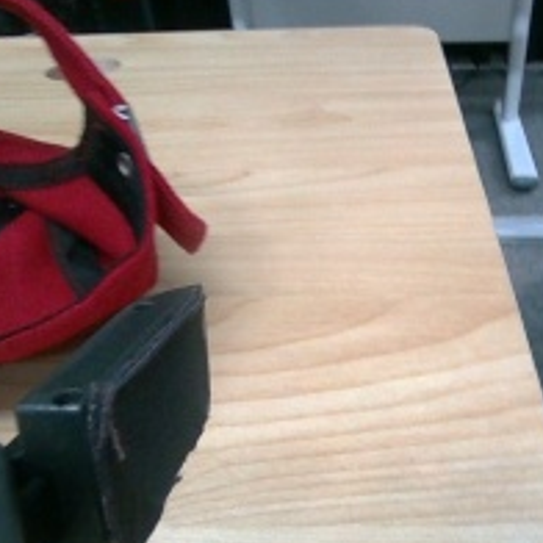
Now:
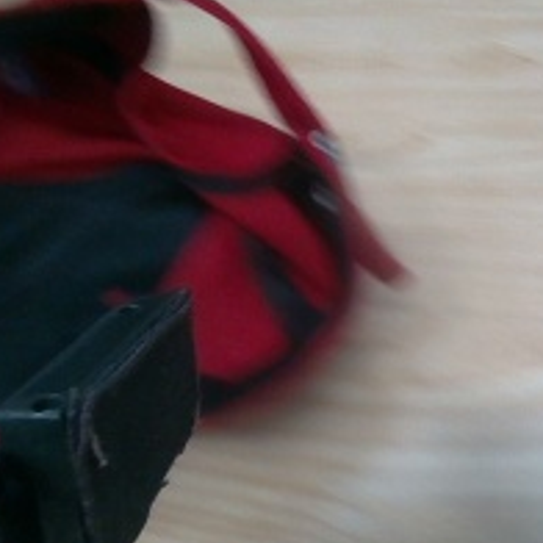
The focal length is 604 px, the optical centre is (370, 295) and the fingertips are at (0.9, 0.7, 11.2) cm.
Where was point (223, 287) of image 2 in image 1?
[22, 275]
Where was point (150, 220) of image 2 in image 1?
out of view
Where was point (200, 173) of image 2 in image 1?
[4, 163]
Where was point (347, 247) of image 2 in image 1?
[148, 213]
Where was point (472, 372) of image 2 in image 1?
[291, 338]
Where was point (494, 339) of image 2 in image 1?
[310, 311]
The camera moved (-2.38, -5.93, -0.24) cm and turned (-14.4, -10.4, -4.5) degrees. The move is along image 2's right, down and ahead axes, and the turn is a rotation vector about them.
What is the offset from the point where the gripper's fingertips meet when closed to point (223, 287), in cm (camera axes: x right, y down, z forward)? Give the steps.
Match in image 1: (22, 275)
Lens distortion: small
Without the rotation = (22, 275) rotated by (14.4, 10.4, 4.5) degrees = (152, 104)
Parallax in y = 104 - 287 = -183 px
Pixels from centre = 104 - 295 = -191 px
Depth = (focal length * move down - pixels from centre * move ahead) / parallax = (604 * (-5.93) - (-191) * (-0.24)) / (-183) = (-3581.72 - 45.84) / (-183) = -3627.56 / (-183) = 19.8 cm
Right of the camera = (x - centre x) * depth / focal length = (223 - 370) * 19.8 / 604 = -4.8 cm
Down from the camera = (y - centre y) * depth / focal length = (287 - 295) * 19.8 / 604 = -0.3 cm
Offset = (right, down, depth) - fingertips = (-4.8, -0.3, 19.8) - (0.9, 0.7, 11.2) = (-5.7, -1.0, 8.6) cm
Between the fingers? no
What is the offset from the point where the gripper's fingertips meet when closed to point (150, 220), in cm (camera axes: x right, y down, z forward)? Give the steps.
Match in image 1: out of view, so can't triangulate
Estimated depth ≈ 23.1 cm
Right of the camera = (x - centre x) * depth / focal length = (150 - 370) * 23.1 / 604 = -8.4 cm
Down from the camera = (y - centre y) * depth / focal length = (220 - 295) * 23.1 / 604 = -2.9 cm
Offset = (right, down, depth) - fingertips = (-8.4, -2.9, 23.1) - (0.9, 0.7, 11.2) = (-9.3, -3.6, 11.9) cm
Between the fingers? no
